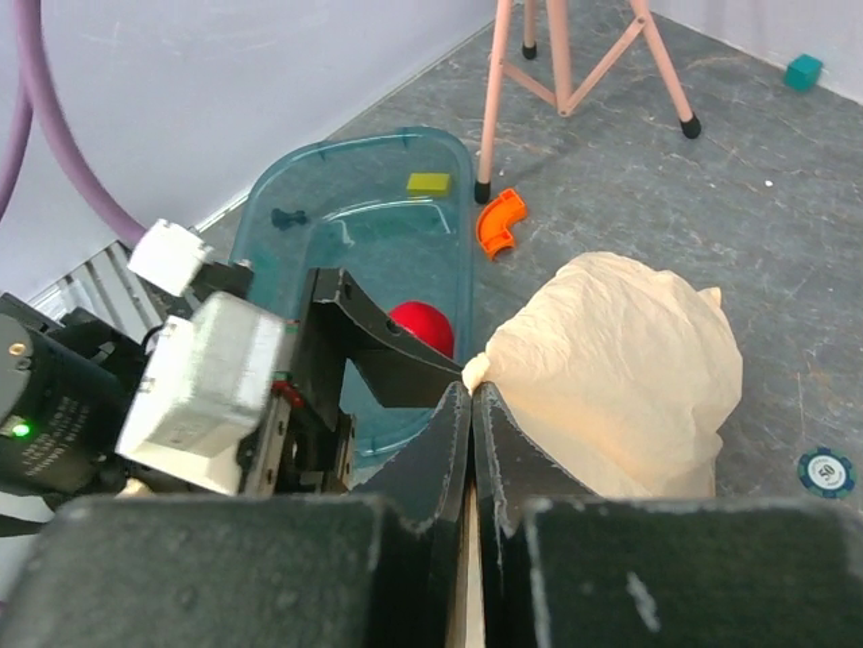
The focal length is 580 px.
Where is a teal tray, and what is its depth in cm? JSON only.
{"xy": [332, 215], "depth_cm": 70.1}
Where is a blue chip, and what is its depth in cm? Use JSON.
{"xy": [828, 478], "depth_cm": 44.9}
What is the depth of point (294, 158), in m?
0.65
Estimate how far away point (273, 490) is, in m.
0.22
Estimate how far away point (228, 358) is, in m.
0.17
